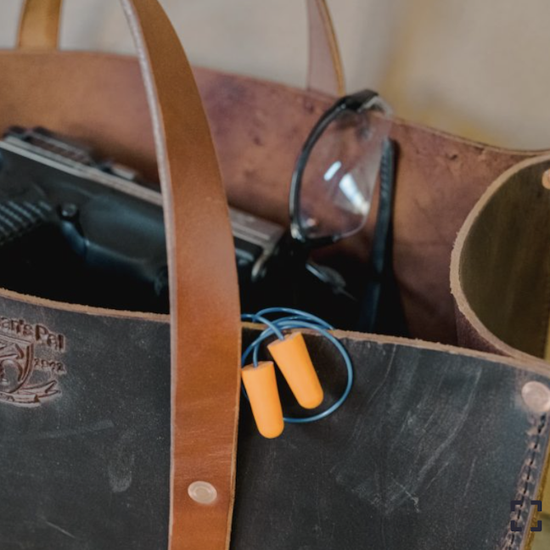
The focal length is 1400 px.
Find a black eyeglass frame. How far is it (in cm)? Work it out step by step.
Pixel: (306, 149)
Opposite edges: (293, 239), (357, 92)
Apparent size = sqrt((357 - 293)^2 + (239 - 92)^2) = 160 px
Actual size: about 7.6 cm
Distance from the camera = focal length * actual size / apparent size = 1400 * 7.6 / 160 = 66.5 cm
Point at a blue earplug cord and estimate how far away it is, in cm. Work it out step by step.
Pixel: (277, 333)
Opposite edges: (263, 309), (344, 401)
Apparent size = sqrt((344 - 263)^2 + (401 - 309)^2) = 123 px
Actual size: about 4.7 cm
Distance from the camera = focal length * actual size / apparent size = 1400 * 4.7 / 123 = 53.5 cm
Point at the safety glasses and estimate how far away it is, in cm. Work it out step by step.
Pixel: (339, 170)
Opposite edges: (306, 249), (369, 90)
Apparent size = sqrt((369 - 306)^2 + (249 - 90)^2) = 171 px
Actual size: about 8.3 cm
Distance from the camera = focal length * actual size / apparent size = 1400 * 8.3 / 171 = 68.0 cm
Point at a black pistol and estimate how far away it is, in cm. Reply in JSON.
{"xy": [62, 226], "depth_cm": 65.4}
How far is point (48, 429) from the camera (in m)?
0.57
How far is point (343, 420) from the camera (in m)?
0.53
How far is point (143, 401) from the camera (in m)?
0.55
